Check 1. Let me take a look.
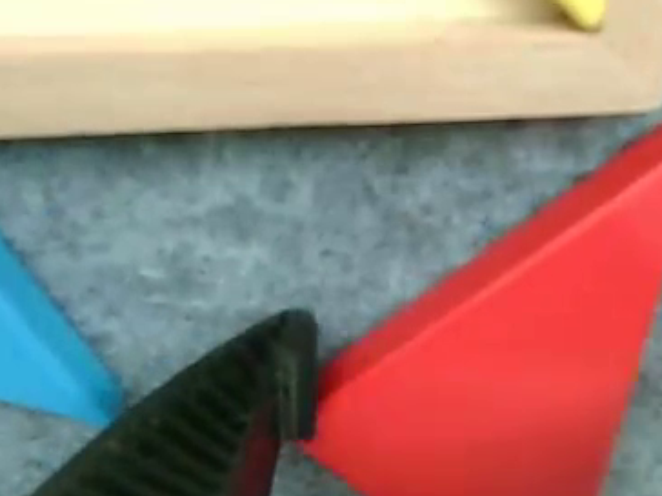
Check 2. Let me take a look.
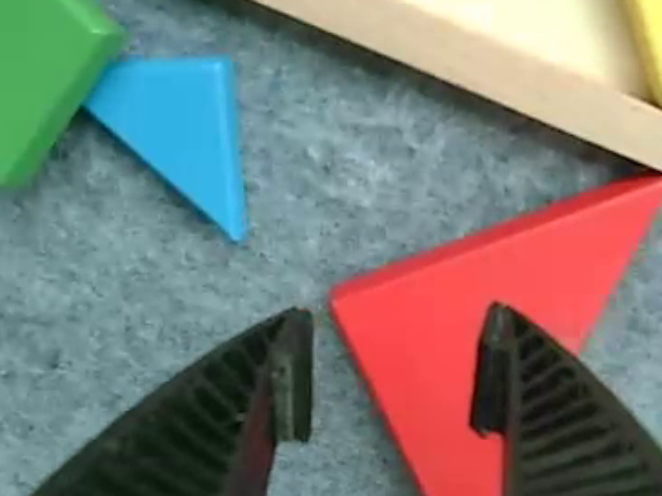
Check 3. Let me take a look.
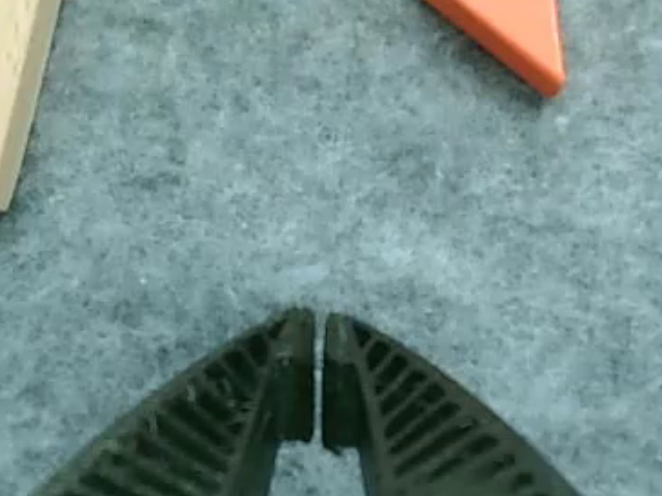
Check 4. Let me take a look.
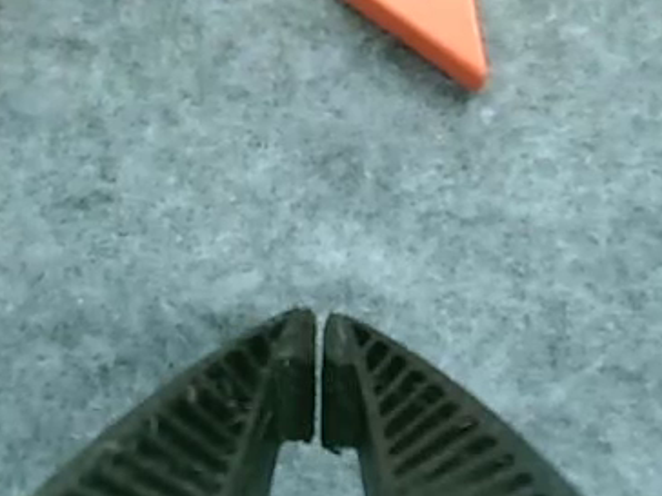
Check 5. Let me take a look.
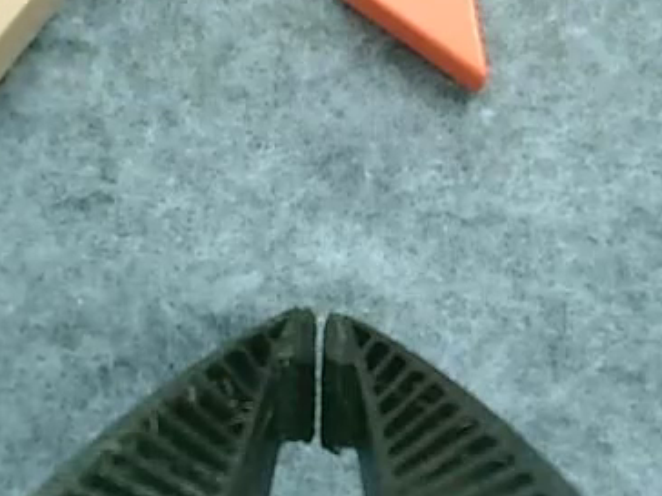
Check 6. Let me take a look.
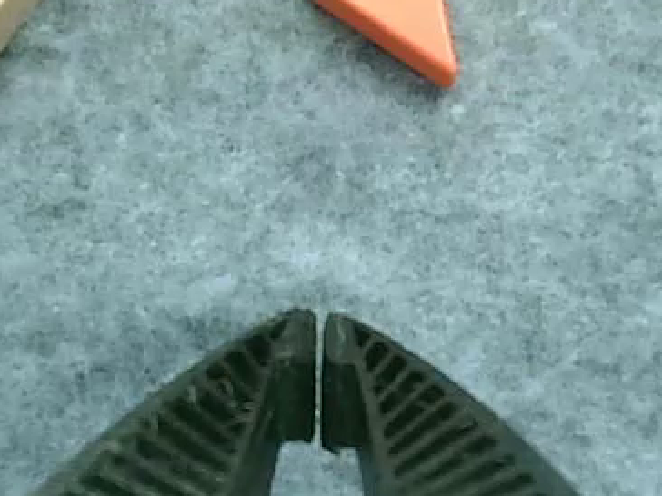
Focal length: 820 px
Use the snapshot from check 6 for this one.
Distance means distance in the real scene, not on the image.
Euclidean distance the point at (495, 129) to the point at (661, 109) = 3.1 cm
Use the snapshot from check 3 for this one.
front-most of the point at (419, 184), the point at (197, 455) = the point at (197, 455)
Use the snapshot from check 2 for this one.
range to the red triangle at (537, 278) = 15.2 cm
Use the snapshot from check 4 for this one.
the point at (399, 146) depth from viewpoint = 15.1 cm
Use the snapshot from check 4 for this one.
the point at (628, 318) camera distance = 14.2 cm
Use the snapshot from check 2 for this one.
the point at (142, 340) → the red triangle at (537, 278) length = 8.3 cm
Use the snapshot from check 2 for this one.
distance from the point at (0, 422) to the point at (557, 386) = 13.0 cm
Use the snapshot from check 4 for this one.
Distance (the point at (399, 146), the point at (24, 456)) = 8.4 cm
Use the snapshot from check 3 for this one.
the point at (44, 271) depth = 15.1 cm
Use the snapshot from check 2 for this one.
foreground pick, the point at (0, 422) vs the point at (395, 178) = the point at (395, 178)
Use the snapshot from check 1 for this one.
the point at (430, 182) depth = 10.7 cm
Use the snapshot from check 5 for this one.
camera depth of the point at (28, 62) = 15.9 cm
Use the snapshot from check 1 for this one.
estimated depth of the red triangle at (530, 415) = 11.6 cm
